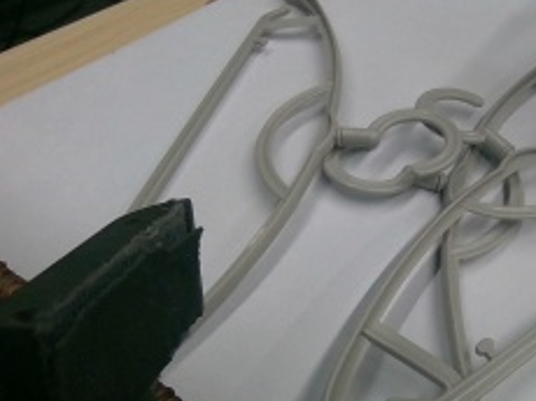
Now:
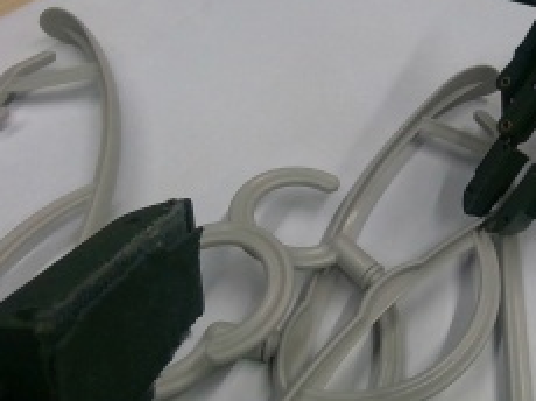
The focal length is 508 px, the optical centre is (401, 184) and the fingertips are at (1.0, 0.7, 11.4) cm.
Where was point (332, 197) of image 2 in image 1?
[478, 110]
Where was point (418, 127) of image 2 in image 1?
out of view
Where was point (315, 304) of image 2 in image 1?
[468, 167]
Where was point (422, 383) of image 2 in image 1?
out of view
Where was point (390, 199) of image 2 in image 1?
[518, 116]
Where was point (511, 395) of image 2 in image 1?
out of view
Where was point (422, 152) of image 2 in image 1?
out of view
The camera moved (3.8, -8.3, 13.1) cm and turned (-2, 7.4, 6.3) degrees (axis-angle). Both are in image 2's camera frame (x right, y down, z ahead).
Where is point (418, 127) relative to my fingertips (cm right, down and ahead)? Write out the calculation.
In image 1: out of view, so can't triangulate
Depth ≈ 31.9 cm
Right of the camera = (x - centre x) * depth / focal length = (418 - 401) * 31.9 / 508 = 1.1 cm
Down from the camera = (y - centre y) * depth / focal length = (127 - 184) * 31.9 / 508 = -3.6 cm
From the fingertips = (right, down, depth) - fingertips = (1.1, -3.6, 31.9) - (1.0, 0.7, 11.4) = (0.1, -4.3, 20.5) cm
Would closing now pinch that exact spot? no
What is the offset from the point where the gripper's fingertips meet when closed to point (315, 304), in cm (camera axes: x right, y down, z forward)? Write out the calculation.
In image 1: (468, 167)
Lens distortion: small
Without the rotation = (468, 167) rotated by (2, -7.4, -6.3) degrees = (399, 146)
Parallax in y = 146 - 304 = -158 px
Pixels from centre = 146 - 184 = -38 px
Depth = (focal length * move down - pixels from centre * move ahead) / parallax = (508 * (-8.3) - (-38) * 13.1) / (-158) = (-4216.4 - (-497.8)) / (-158) = -3718.6 / (-158) = 23.5 cm
Right of the camera = (x - centre x) * depth / focal length = (315 - 401) * 23.5 / 508 = -4.0 cm
Down from the camera = (y - centre y) * depth / focal length = (304 - 184) * 23.5 / 508 = 5.6 cm
From the fingertips = (right, down, depth) - fingertips = (-4.0, 5.6, 23.5) - (1.0, 0.7, 11.4) = (-5.0, 4.9, 12.1) cm
Would closing now pinch that exact spot? no
